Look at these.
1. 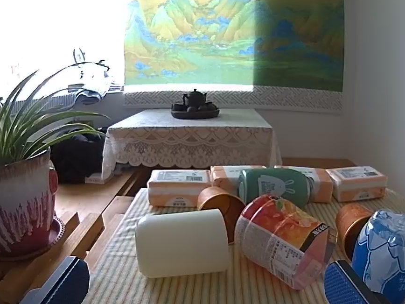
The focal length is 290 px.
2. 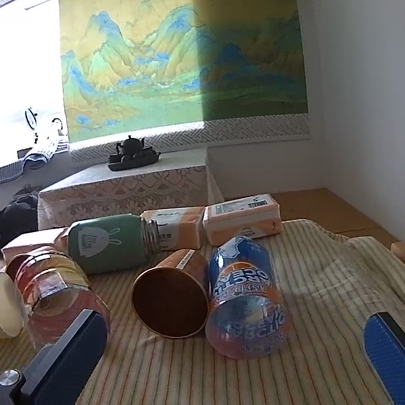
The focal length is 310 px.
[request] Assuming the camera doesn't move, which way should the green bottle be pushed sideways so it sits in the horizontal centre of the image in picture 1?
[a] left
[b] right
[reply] [a] left
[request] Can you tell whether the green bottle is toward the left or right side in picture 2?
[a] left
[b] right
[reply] [a] left
